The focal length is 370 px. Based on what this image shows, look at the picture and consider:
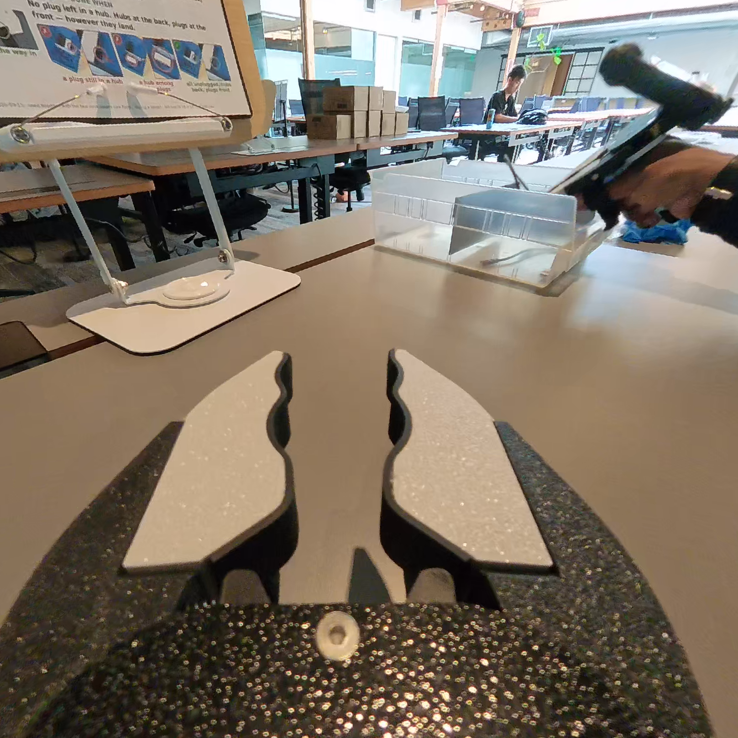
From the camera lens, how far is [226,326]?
1.206ft

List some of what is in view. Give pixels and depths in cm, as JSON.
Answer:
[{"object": "printed sheet", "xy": [70, 30], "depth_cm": 31.1}, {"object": "white metal stand", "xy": [188, 300], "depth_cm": 39.2}, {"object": "smooth grey table", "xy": [520, 400], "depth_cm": 28.9}]

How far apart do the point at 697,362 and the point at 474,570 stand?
39.1cm

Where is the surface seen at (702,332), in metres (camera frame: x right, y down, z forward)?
(0.322, -0.033, 0.389)

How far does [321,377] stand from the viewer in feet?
0.991

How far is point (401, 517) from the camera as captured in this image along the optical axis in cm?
6.8

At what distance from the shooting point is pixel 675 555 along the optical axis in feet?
0.629

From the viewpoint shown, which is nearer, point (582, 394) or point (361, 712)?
point (361, 712)

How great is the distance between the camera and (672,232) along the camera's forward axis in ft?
2.202

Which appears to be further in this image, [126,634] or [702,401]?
[702,401]

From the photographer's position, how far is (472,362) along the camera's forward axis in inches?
13.03

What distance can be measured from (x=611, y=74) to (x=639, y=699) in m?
0.545

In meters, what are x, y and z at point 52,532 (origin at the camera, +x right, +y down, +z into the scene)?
(-0.168, 0.087, 0.177)

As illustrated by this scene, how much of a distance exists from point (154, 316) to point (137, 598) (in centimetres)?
38.2

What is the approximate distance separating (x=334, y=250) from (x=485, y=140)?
429.1 centimetres

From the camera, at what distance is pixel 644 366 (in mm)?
336

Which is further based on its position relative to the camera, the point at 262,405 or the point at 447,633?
the point at 262,405

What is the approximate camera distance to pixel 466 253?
51.2 centimetres
